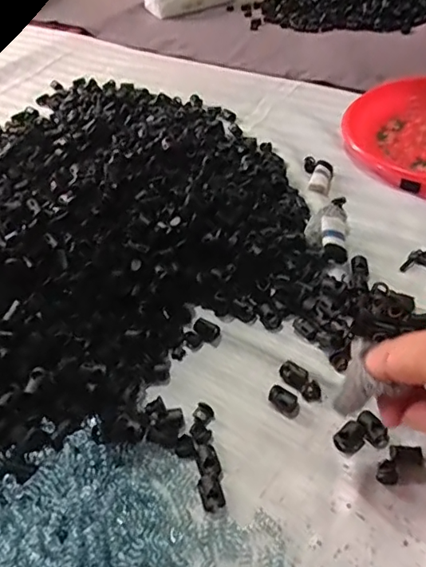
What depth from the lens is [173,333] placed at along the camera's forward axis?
410mm

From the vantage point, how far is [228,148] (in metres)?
0.556

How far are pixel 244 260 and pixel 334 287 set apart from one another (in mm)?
78

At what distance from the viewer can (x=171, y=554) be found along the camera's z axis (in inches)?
11.79

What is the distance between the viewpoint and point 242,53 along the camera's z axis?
0.791 metres

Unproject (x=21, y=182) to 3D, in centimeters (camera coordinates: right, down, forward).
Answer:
(-17.2, -9.1, 47.0)

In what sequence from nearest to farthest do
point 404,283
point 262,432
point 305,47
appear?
point 262,432 < point 404,283 < point 305,47

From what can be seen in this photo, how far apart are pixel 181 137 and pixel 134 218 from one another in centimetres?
15.3

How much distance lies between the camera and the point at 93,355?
14.87 inches

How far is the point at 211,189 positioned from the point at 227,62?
1.330 feet

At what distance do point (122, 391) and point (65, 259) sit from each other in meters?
0.113

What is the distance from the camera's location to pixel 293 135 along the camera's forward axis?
2.001 feet

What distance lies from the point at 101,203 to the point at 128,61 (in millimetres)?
473

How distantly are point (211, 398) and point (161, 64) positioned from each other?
0.600 m

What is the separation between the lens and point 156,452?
345mm

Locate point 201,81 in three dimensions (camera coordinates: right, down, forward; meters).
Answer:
(-0.017, -0.289, 0.732)

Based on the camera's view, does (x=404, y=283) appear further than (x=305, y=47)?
No

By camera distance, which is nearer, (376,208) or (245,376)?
(245,376)

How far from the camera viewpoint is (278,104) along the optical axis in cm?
66.2

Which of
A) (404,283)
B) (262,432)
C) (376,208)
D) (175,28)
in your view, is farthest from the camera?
(175,28)

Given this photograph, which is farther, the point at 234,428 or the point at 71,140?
the point at 71,140

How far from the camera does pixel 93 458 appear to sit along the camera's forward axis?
325 mm

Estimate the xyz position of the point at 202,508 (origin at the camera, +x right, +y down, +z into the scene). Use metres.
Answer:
(-0.006, 0.136, 0.321)
